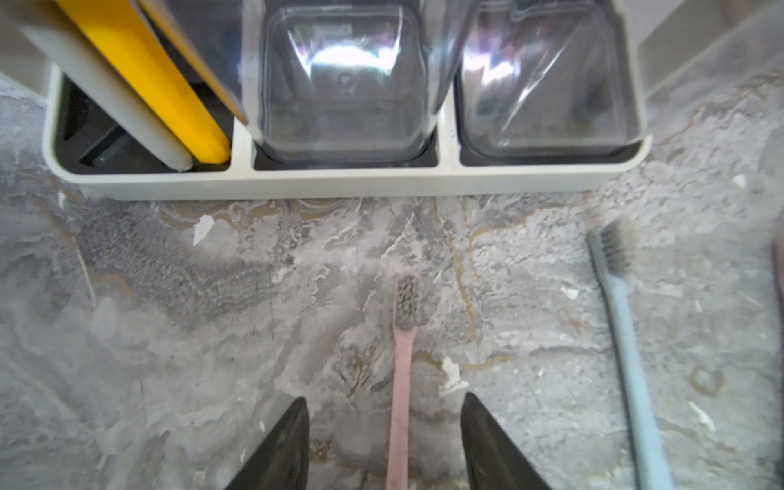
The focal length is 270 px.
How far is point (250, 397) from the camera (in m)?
0.11
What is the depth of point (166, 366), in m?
0.11
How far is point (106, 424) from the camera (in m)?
0.11
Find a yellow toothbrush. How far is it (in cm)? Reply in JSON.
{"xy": [110, 23], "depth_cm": 6.1}
